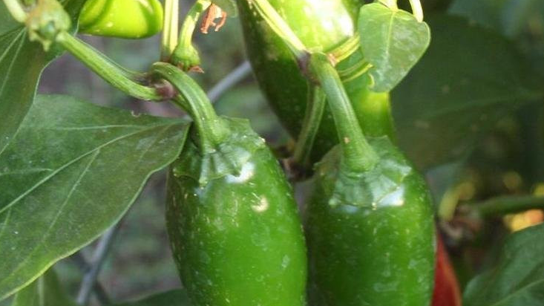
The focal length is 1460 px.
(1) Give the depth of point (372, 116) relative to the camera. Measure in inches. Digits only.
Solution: 15.1
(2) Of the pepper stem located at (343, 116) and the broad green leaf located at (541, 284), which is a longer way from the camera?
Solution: broad green leaf
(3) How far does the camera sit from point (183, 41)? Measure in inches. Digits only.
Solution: 13.5
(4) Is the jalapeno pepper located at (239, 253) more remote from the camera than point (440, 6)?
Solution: no
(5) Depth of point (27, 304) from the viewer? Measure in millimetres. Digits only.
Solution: 404
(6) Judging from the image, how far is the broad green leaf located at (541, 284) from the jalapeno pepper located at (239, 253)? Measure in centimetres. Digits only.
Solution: 10.1
